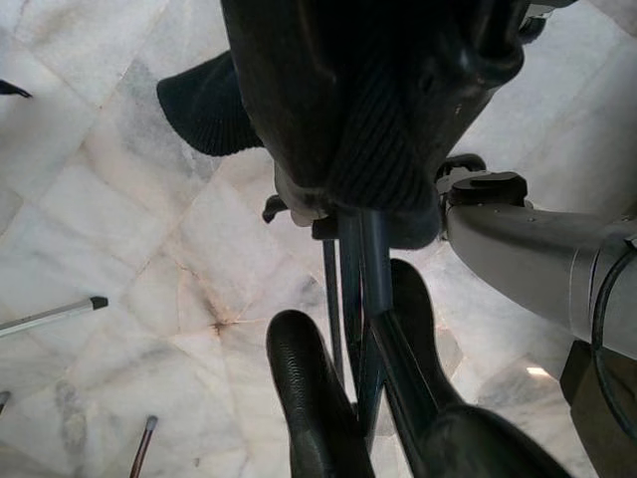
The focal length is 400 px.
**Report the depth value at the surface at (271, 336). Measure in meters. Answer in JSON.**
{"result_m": 0.141}

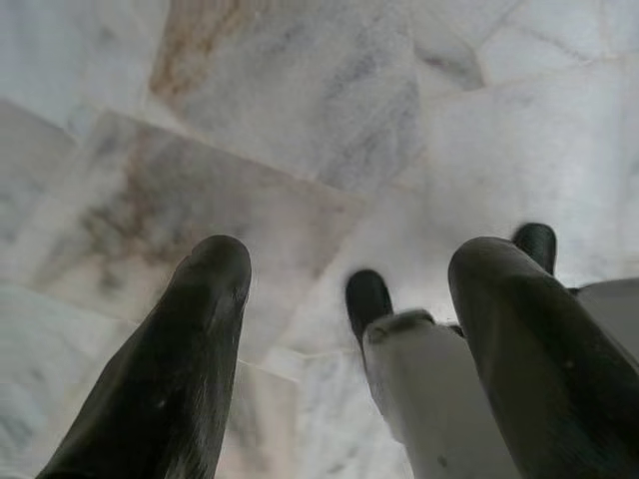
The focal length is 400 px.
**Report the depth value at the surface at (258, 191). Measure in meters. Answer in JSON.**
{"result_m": 0.626}

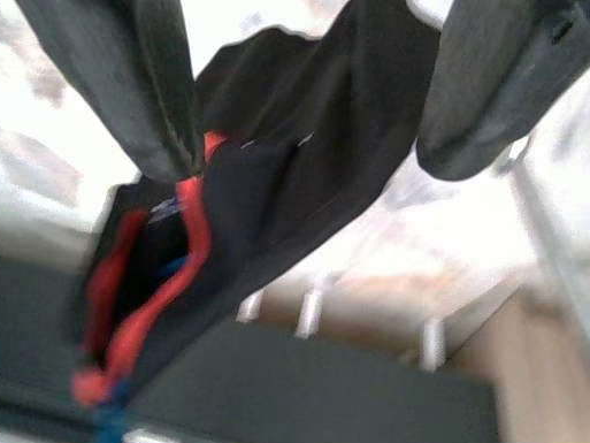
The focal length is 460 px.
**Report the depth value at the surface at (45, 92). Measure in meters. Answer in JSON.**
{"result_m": 1.136}

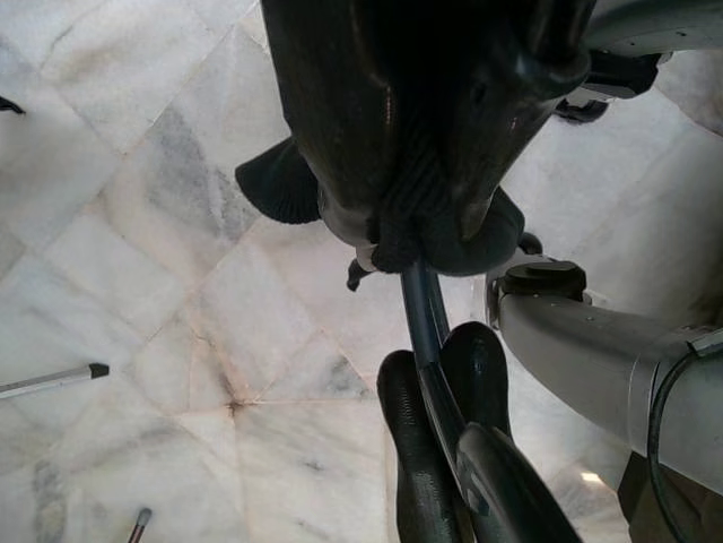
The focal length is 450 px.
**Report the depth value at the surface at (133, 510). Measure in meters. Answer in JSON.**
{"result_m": 1.008}

